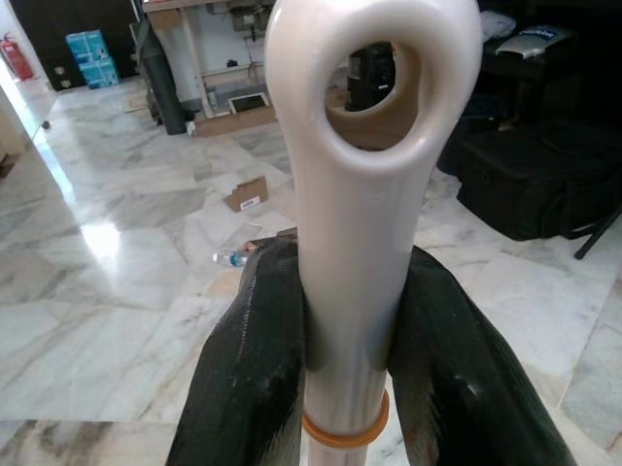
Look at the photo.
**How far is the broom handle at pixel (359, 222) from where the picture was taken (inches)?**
2.4 inches

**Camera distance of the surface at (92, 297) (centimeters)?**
129.1 centimeters

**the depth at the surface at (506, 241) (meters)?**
1.310 meters

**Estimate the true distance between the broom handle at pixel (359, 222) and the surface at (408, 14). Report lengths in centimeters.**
3.7 centimeters

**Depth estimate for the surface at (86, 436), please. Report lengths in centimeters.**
89.5 centimeters

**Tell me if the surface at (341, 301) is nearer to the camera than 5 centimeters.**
no

